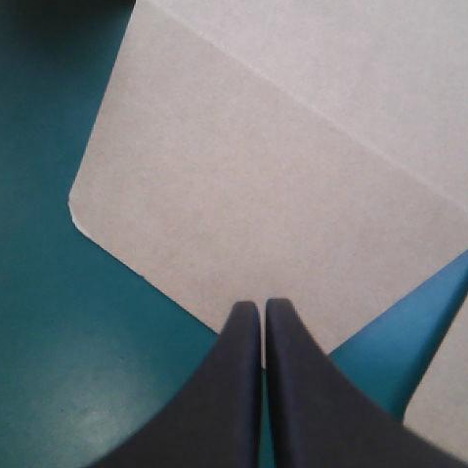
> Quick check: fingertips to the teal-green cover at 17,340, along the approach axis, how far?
5.7 centimeters.
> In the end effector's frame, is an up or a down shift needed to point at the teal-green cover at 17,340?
Down.
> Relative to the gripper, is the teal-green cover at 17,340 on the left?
Yep.
